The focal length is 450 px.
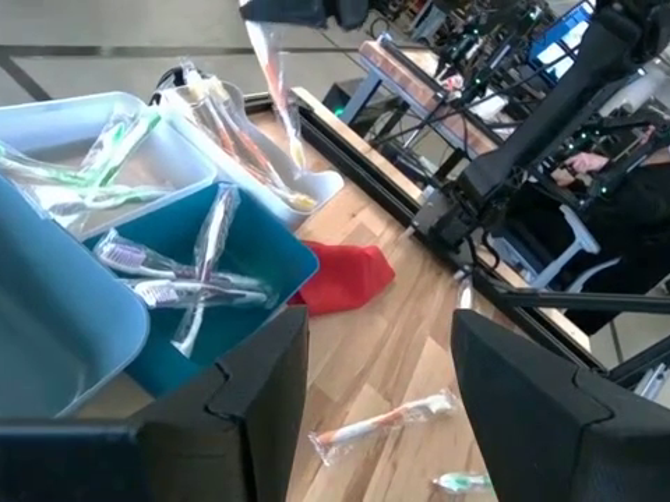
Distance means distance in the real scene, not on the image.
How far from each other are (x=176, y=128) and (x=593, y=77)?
0.504 metres

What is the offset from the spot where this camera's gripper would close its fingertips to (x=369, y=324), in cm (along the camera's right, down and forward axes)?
(2.9, 6.5, 41.5)

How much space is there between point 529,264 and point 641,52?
142.7cm

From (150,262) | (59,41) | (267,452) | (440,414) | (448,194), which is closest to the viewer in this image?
(267,452)

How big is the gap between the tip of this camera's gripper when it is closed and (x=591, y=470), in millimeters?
58

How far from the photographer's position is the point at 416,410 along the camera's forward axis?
46.8cm

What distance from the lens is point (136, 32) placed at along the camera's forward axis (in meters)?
2.616

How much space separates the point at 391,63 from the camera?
172.5cm

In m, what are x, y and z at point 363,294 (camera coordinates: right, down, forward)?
(0.034, 0.052, 0.533)

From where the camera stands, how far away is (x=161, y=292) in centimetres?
28.5

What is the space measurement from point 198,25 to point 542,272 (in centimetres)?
286.5

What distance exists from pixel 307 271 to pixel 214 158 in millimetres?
144

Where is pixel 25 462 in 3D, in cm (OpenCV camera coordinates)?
(-2.4, 1.7, 3.5)

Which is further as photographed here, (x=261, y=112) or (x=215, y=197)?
(x=261, y=112)

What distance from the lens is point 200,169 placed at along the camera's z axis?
1.462ft

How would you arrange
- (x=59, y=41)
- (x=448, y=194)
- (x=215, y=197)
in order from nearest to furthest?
(x=215, y=197) < (x=448, y=194) < (x=59, y=41)

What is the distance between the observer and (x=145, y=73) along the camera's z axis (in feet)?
7.730

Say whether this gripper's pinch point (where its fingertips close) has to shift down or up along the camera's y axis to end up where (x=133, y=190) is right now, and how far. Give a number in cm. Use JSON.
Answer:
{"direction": "up", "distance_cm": 7.0}

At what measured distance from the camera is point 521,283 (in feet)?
2.739

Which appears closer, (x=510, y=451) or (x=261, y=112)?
(x=510, y=451)

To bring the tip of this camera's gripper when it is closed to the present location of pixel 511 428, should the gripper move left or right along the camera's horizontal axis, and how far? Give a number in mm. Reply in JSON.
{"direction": "right", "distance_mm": 19}

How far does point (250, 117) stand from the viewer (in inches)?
27.88

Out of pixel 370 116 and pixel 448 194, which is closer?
pixel 448 194

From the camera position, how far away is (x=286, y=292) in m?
0.437

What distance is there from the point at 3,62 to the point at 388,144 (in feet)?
6.349

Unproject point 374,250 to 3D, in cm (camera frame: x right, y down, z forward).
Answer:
(5.3, -0.1, 59.9)

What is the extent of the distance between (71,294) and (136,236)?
0.238 ft
